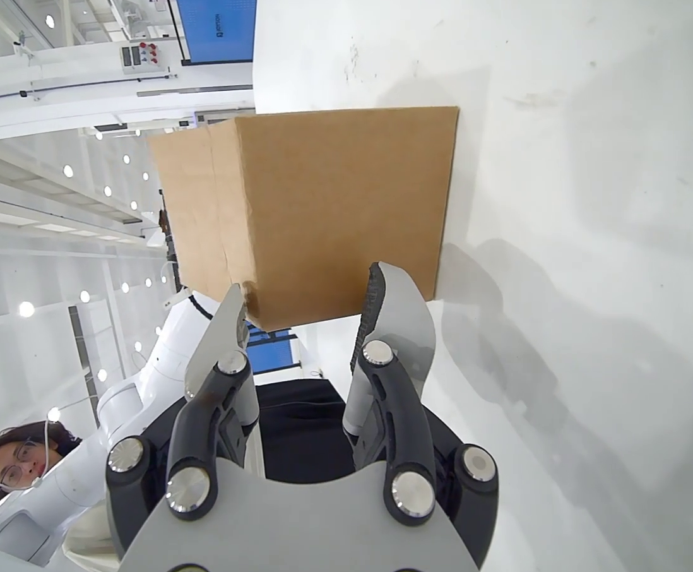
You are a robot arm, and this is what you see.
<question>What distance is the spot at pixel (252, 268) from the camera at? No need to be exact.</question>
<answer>That's 11 centimeters.</answer>
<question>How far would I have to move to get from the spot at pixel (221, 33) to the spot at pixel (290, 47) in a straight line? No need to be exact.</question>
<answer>Best guess: 321 centimeters.</answer>
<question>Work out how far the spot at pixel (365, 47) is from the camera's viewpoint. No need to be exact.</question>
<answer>The spot at pixel (365, 47) sits about 16 centimeters away.</answer>
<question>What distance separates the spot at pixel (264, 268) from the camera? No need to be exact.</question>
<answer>Roughly 11 centimeters.</answer>
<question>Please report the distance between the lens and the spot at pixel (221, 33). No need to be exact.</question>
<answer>It's 254 centimeters away.</answer>
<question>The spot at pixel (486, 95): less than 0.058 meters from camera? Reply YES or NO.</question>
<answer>NO</answer>
